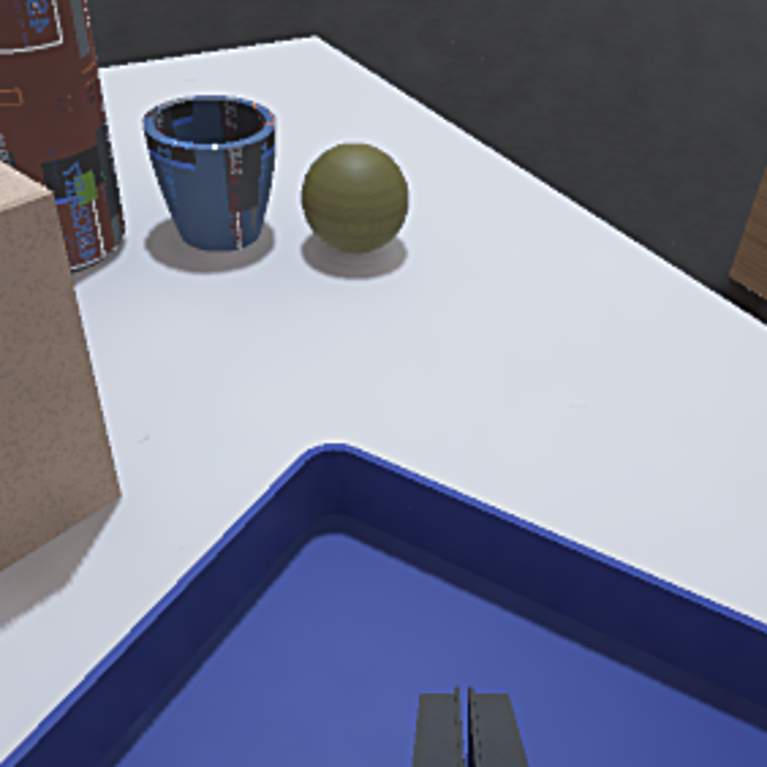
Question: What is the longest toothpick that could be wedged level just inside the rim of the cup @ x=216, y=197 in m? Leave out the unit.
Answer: 0.04

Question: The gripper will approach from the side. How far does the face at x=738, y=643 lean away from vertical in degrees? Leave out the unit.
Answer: 0

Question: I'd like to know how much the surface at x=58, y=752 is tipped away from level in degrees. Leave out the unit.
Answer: 90

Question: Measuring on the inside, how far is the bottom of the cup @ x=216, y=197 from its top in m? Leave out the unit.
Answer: 0.04

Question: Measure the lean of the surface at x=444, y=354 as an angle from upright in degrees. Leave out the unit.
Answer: 90

